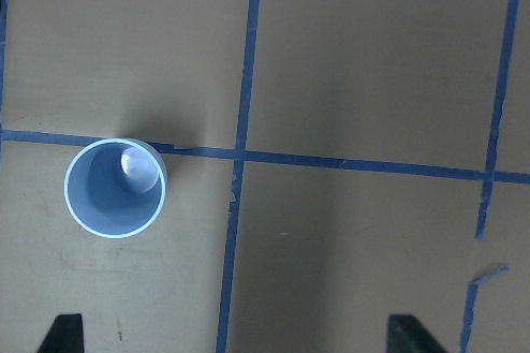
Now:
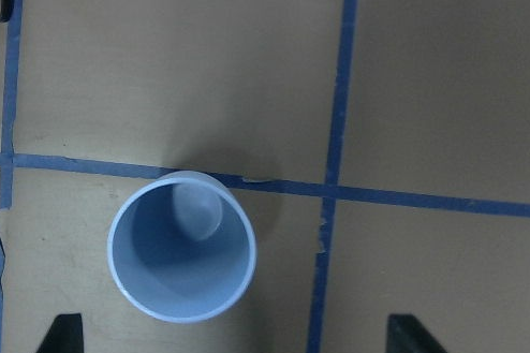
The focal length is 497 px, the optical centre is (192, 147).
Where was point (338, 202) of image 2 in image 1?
[246, 163]
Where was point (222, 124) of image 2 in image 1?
[158, 106]
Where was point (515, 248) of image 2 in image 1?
[378, 196]
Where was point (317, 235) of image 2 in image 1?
[230, 188]
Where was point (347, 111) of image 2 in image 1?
[250, 94]
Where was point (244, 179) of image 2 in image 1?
[175, 147]
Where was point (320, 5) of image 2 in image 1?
[228, 16]
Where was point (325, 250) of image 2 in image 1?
[236, 199]
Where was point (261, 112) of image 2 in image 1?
[186, 96]
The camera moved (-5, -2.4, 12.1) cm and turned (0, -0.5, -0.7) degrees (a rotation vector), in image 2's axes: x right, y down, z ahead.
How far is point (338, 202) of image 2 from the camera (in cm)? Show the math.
Same point in image 1: (246, 163)
Lens distortion: small
Corrected for the turn = (246, 163) rotated by (0, 0.5, 0.7) degrees = (250, 164)
Parallax in x = 250 - 338 = -88 px
Pixels from centre = 250 - 192 = 58 px
Depth = (focal length × move right - pixels from centre × move ahead) / parallax = (497 × (-5) - 58 × 12.1) / (-88) = (-2485 - 701.8) / (-88) = -3186.8 / (-88) = 36.2 cm
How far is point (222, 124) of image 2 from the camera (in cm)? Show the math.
Same point in image 1: (158, 106)
Lens distortion: small
Corrected for the turn = (158, 106) rotated by (0, 0.5, 0.7) degrees = (163, 106)
Parallax in x = 163 - 222 = -59 px
Pixels from centre = 163 - 192 = -29 px
Depth = (focal length × move right - pixels from centre × move ahead) / parallax = (497 × (-5) - (-29) × 12.1) / (-59) = (-2485 - (-350.9)) / (-59) = -2134.1 / (-59) = 36.2 cm
